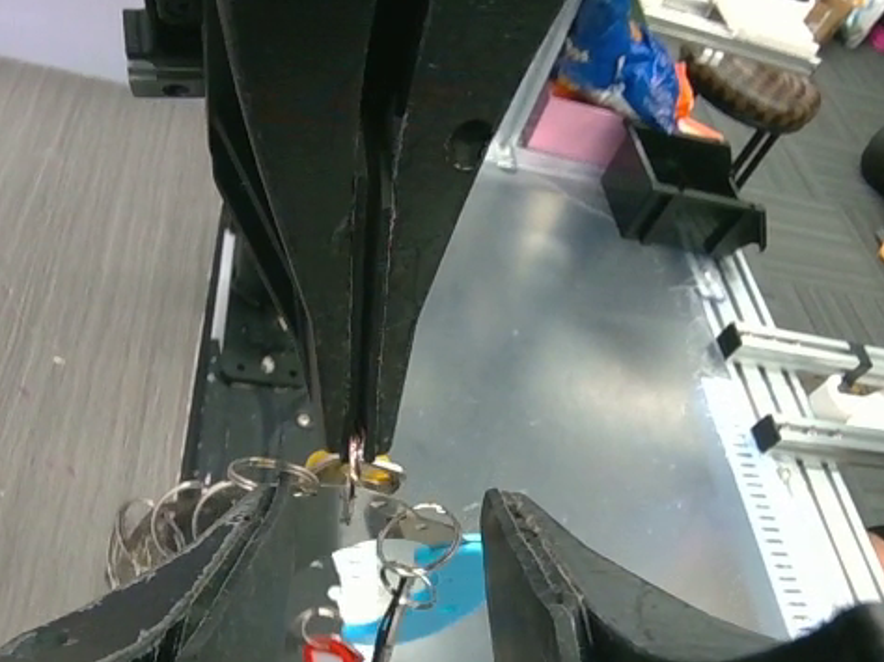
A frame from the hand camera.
Query: Is 1.7 inches more than the distance from the fingertips to the yellow key seen at column 327, row 463? Yes or no?
Result: yes
